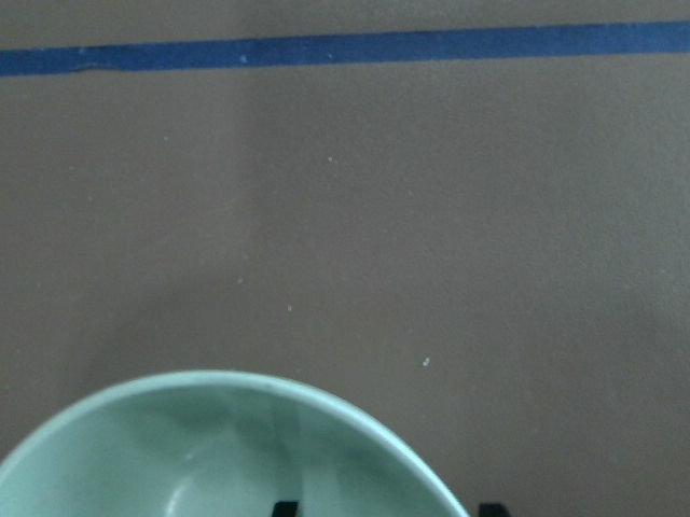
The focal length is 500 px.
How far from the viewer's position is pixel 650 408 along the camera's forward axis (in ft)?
0.500

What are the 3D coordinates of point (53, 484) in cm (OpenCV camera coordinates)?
(-7.7, 6.0, 13.1)

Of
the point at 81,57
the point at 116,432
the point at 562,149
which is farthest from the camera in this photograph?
the point at 81,57

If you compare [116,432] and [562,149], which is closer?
[116,432]

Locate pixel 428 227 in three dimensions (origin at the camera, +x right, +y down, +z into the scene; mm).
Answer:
(27, -9, 162)

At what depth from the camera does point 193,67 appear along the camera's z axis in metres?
0.173

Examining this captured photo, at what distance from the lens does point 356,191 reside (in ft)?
0.542

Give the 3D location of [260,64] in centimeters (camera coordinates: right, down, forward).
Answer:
(-2.9, -6.6, 17.1)

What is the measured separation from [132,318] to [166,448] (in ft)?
0.154

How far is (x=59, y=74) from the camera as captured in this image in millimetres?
179

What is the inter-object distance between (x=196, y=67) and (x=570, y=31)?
0.125 m

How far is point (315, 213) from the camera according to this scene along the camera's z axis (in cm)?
16.6

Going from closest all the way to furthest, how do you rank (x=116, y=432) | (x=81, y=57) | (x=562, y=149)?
(x=116, y=432) → (x=562, y=149) → (x=81, y=57)

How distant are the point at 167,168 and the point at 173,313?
0.050 m

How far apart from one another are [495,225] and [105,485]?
5.54 inches

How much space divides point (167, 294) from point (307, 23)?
0.104 metres

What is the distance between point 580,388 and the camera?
155 mm

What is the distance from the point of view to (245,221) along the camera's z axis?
0.169 m

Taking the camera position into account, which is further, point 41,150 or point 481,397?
point 41,150

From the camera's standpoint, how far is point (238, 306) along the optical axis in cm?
16.8

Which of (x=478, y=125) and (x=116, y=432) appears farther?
(x=478, y=125)

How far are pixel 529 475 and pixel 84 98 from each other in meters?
0.197

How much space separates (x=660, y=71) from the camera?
0.513 feet
